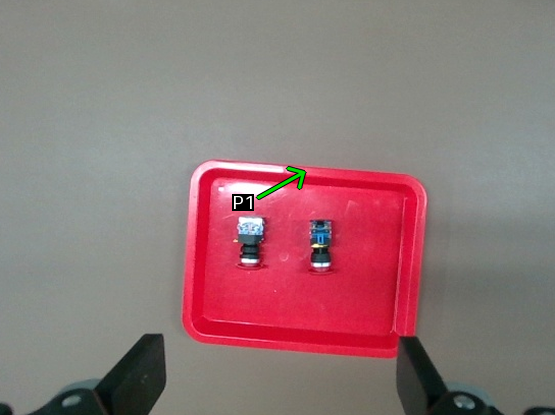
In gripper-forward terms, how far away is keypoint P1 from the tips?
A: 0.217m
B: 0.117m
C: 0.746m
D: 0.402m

D

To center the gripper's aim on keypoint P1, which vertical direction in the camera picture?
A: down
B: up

B

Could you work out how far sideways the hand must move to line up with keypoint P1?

0.006m to the right

